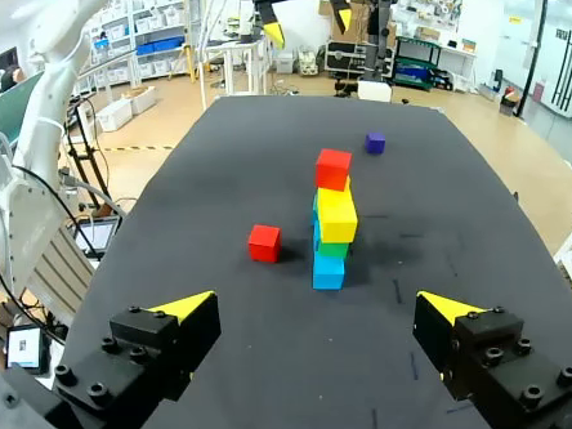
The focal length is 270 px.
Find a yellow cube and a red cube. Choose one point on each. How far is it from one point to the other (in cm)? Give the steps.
Yellow cube: pixel (336, 209), depth ≈ 25.3 cm
Red cube: pixel (334, 161), depth ≈ 26.2 cm
Difference across the image ≈ 4.6 cm
Depth difference = 26.2 − 25.3 = 0.9 cm
Straight-line distance = √(difference across the image² + depth difference²) = √(4.6² + 0.9²) = 4.7 cm
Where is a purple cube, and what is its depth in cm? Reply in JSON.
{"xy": [374, 144], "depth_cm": 50.9}
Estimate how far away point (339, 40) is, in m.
3.31
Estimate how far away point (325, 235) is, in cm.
25.1
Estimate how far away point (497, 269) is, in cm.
31.5
